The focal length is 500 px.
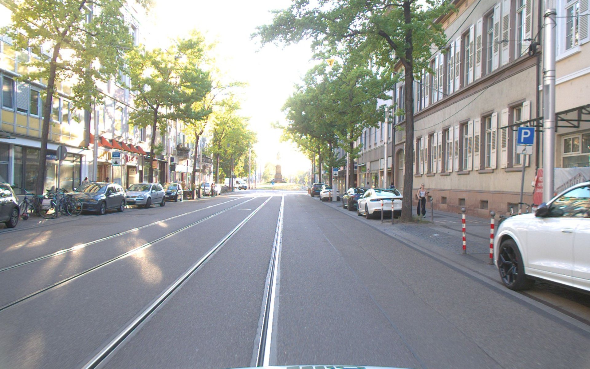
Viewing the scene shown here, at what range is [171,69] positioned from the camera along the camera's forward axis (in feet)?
116

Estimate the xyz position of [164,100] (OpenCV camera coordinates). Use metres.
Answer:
(-9.24, -5.29, 33.84)

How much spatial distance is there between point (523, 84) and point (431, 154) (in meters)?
12.8

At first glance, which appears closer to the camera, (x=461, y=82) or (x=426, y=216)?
(x=426, y=216)

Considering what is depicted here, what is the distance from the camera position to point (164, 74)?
36061mm

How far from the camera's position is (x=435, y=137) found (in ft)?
100

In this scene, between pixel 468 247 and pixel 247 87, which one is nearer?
pixel 468 247

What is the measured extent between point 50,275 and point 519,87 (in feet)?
59.1

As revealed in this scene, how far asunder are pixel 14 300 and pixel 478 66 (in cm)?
2243

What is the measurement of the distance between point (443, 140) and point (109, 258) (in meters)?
23.2

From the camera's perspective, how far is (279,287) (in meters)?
7.32

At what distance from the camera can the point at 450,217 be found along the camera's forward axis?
22.9 meters

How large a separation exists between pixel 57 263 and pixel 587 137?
1656cm

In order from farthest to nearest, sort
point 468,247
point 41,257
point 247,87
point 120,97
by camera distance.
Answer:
point 247,87
point 120,97
point 468,247
point 41,257

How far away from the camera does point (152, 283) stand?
746 cm

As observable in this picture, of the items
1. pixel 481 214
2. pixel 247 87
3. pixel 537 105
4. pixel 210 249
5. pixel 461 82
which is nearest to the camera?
pixel 210 249

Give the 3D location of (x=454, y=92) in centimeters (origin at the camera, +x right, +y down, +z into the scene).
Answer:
(838, -457, 2680)

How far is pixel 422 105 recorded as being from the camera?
109ft

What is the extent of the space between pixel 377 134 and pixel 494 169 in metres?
29.5

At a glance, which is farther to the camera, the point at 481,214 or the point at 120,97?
the point at 120,97

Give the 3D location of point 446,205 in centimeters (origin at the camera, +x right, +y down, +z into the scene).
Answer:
(829, 129, 2794)

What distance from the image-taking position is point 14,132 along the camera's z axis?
2512cm

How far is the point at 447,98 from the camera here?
28.1 m
